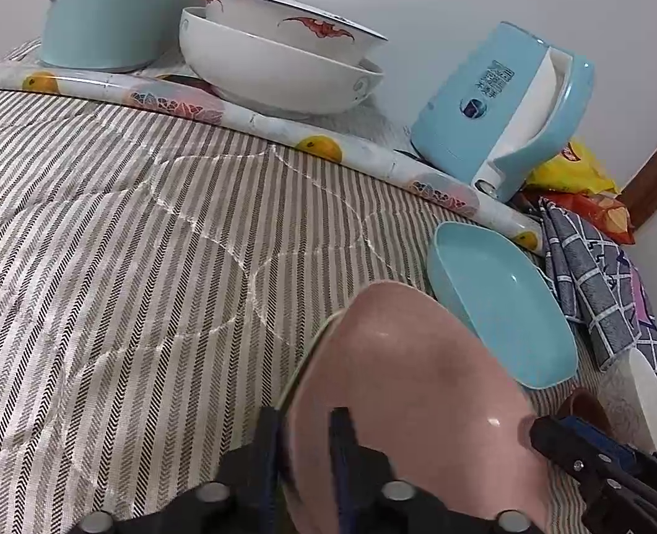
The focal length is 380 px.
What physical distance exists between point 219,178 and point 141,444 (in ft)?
0.58

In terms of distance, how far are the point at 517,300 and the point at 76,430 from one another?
1.069ft

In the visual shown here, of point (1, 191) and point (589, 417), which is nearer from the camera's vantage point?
point (1, 191)

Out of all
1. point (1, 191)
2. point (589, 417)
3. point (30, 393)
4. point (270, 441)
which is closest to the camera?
point (270, 441)

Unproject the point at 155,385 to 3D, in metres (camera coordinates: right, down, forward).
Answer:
(-0.073, 0.048, 0.143)

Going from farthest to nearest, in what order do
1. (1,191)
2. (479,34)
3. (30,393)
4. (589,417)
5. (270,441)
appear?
1. (479,34)
2. (589,417)
3. (1,191)
4. (30,393)
5. (270,441)

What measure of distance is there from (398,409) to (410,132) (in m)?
0.40

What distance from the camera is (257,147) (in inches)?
11.37

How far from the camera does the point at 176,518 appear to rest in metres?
0.06

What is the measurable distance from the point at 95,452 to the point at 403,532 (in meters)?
0.12

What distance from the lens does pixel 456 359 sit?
17.9 centimetres

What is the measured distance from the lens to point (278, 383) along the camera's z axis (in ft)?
0.55

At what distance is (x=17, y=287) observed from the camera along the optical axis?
0.14 metres

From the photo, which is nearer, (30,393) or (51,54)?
(30,393)

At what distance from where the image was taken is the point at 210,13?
0.850 ft

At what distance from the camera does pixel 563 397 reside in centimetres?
26.5

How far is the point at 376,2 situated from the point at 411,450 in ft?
1.51

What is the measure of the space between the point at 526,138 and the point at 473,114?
63mm

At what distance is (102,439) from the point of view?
4.60 inches

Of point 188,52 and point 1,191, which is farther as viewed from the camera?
point 188,52

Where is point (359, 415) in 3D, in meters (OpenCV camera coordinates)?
(0.014, 0.062, 0.151)

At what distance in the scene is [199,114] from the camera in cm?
27.0

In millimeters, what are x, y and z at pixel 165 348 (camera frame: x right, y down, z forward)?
(-72, 35, 155)
